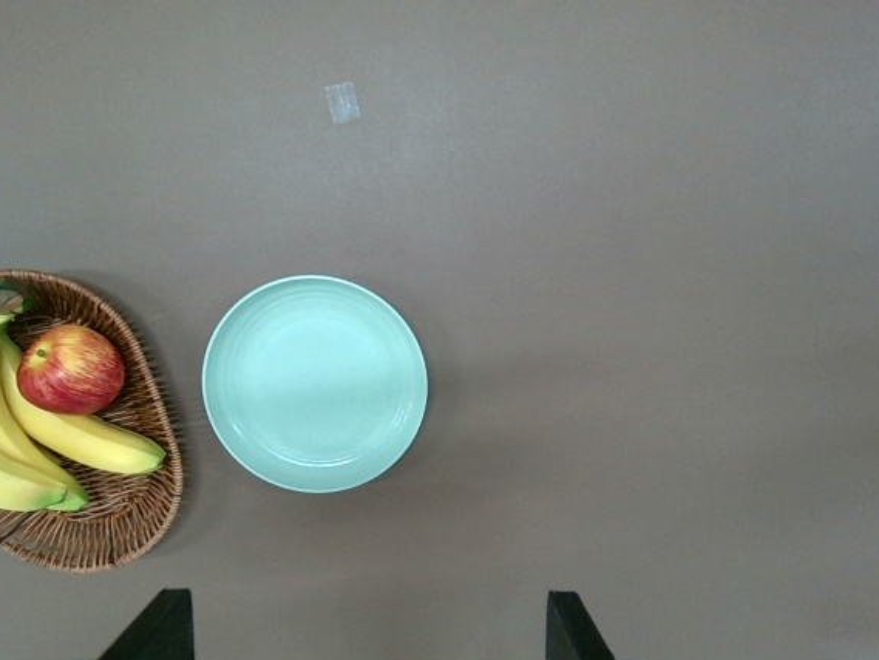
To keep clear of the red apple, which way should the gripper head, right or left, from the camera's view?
right
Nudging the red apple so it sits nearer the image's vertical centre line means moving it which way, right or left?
right
